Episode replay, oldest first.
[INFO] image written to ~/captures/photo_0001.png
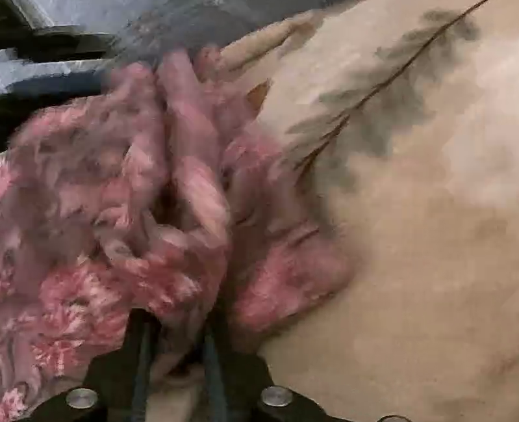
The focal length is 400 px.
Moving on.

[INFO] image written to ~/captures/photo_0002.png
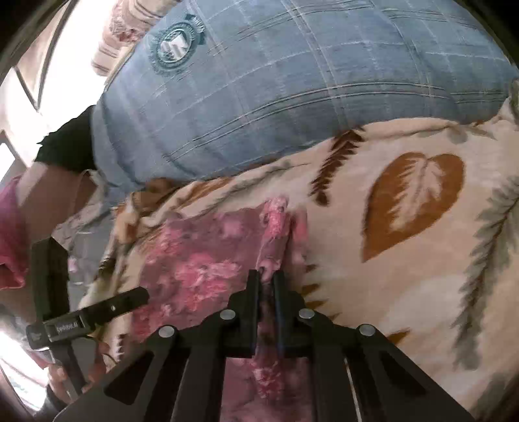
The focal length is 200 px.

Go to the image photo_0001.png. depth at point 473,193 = 12.6 centimetres.
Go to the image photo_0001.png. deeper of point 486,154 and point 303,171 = Point 303,171.
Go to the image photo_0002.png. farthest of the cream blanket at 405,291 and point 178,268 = Point 178,268.
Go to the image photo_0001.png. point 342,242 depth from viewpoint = 14.4 centimetres.
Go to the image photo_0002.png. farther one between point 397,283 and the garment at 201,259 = The garment at 201,259.
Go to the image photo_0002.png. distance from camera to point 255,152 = 34.7 centimetres.
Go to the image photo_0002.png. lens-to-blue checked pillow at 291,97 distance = 27.3 centimetres.
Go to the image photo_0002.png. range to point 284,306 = 8.5 centimetres.
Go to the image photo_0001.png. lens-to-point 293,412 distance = 7.9 centimetres.
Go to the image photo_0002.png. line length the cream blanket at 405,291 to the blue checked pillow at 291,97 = 30.2 centimetres.
